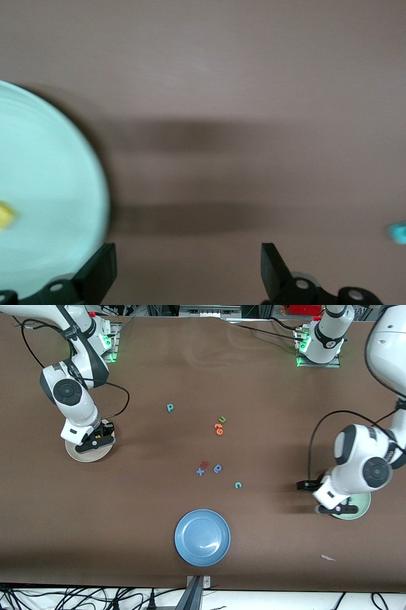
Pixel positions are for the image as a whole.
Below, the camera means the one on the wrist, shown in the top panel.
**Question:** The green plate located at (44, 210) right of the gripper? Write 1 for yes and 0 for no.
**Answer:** 0

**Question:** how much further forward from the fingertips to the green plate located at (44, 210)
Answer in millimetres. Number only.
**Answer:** 62

